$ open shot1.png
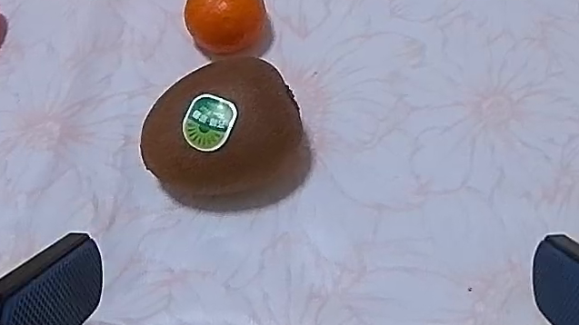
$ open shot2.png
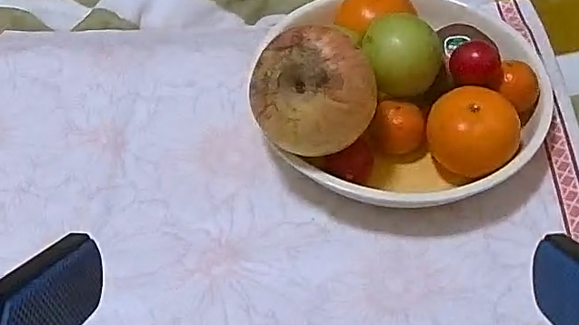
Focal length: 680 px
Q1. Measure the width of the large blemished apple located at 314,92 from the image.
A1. around 7.0 cm

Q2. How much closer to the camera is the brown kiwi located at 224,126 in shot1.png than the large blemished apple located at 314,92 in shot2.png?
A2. 11.7 cm

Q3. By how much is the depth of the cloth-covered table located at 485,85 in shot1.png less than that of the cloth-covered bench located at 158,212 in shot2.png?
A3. 10.1 cm

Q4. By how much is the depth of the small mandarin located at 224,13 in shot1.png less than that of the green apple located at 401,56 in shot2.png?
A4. 12.3 cm

